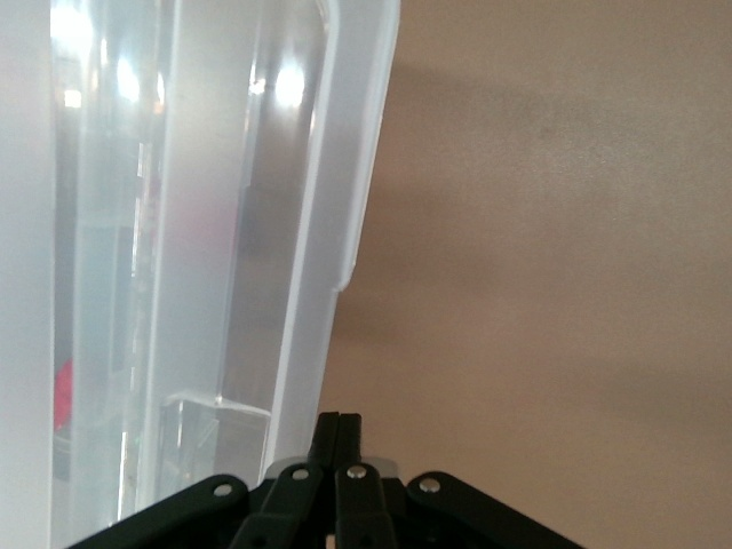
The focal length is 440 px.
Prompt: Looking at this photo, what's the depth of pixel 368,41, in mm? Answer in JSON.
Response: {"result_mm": 152}

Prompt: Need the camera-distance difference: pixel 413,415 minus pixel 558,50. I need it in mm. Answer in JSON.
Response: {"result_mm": 67}

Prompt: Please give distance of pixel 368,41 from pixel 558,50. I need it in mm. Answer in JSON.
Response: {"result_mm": 164}

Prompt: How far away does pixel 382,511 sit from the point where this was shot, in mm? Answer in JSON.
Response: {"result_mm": 95}

